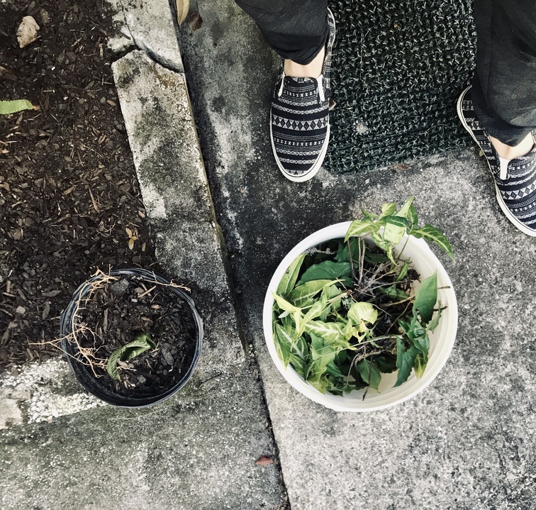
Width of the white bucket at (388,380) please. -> 28.2 cm
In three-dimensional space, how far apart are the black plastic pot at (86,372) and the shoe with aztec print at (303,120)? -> 52.5 cm
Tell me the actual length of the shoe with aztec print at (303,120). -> 28.8 cm
